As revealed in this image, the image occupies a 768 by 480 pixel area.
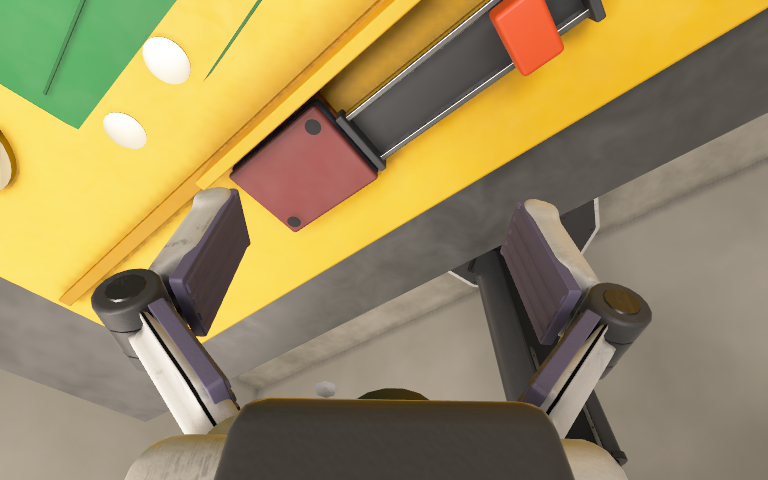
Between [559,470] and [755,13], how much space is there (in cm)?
47.4

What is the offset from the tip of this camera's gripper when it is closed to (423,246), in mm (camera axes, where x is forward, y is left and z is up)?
(381, -57, -16)

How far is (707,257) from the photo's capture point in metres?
1.276

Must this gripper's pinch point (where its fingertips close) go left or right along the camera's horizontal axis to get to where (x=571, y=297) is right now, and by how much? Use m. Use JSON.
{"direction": "right", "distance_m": 0.052}

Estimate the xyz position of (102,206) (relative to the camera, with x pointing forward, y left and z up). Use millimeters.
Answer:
(462, 353, 42)

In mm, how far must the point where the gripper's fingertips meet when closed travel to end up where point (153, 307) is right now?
76

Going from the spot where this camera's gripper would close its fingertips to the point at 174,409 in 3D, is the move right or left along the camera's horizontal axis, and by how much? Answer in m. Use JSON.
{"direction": "left", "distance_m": 0.041}

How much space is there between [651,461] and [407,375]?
98.6 centimetres

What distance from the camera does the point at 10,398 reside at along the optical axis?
156.1cm

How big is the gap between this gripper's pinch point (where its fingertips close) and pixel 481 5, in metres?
0.260

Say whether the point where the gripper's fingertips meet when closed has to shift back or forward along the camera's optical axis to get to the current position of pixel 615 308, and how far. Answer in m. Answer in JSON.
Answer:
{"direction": "back", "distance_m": 0.045}

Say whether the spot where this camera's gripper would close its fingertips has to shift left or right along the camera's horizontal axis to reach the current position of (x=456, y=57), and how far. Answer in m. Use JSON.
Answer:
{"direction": "right", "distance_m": 0.067}

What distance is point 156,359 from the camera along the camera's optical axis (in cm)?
8.3

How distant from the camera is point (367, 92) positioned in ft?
1.204

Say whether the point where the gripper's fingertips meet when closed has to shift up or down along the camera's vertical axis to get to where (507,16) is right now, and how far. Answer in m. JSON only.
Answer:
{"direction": "up", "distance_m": 0.157}

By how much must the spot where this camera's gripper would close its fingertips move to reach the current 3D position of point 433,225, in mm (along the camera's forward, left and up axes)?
(356, -68, 12)

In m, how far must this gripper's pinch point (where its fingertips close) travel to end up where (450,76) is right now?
0.261

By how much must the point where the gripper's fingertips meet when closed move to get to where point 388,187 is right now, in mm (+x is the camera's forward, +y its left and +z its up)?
(303, -7, 55)

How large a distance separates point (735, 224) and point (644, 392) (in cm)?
68.2

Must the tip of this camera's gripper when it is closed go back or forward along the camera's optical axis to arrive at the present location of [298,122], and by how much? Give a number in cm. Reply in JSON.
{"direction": "forward", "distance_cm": 21.9}
